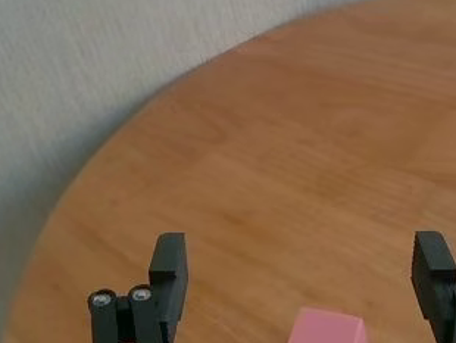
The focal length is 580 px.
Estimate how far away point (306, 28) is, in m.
0.581
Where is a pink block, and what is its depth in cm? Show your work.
Pixel: (327, 333)
Endpoints: (291, 331), (365, 331)
Span in pixels = 365 - 291 = 74 px
Physical span ≈ 3.3 cm
Depth = focal length · physical span / span in pixels = 580 · 3.3 / 74 = 25.9 cm
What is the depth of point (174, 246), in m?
0.163
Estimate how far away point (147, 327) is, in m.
0.131
